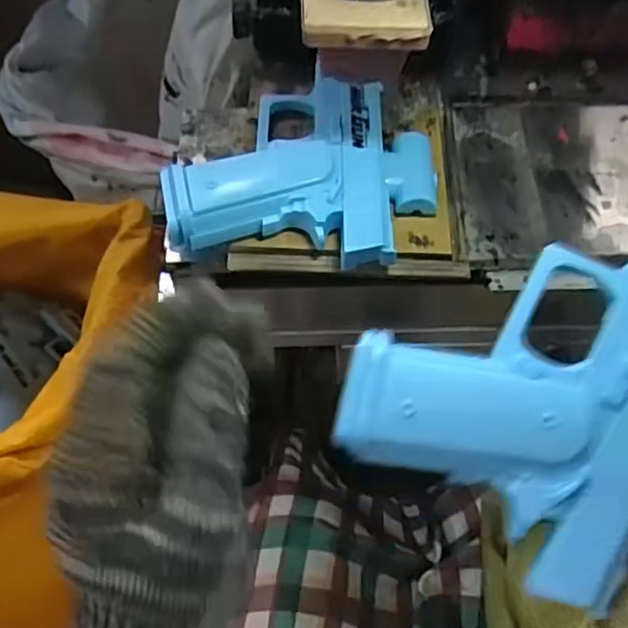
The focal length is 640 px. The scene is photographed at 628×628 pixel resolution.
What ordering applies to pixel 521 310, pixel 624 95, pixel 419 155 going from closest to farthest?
pixel 521 310 → pixel 419 155 → pixel 624 95

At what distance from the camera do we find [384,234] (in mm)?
289

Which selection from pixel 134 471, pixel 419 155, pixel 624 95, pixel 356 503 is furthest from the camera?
pixel 356 503

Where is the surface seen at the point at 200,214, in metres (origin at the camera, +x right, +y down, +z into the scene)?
(-0.051, -0.045, 0.289)

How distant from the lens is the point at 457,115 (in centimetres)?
37.0

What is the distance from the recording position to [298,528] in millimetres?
508

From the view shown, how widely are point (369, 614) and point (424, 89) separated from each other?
1.278 ft

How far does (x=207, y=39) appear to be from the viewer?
0.539m

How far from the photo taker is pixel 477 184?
34.1 centimetres

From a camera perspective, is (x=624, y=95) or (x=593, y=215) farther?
(x=624, y=95)

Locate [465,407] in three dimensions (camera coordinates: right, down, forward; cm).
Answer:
(5.1, 3.2, 21.7)

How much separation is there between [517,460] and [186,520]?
0.109 meters

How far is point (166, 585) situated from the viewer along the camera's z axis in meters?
0.193

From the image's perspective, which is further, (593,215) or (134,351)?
(593,215)

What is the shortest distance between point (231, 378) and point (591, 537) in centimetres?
12.7

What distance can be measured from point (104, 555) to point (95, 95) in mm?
779

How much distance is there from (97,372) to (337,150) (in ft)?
0.546

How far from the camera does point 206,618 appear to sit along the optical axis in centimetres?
19.8

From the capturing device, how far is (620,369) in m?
0.213

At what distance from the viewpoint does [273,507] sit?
1.717 ft

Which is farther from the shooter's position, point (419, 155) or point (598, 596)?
point (419, 155)

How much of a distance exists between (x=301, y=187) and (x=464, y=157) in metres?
0.105

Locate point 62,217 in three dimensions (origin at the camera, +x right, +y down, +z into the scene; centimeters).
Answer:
(-21.5, -8.2, 55.0)
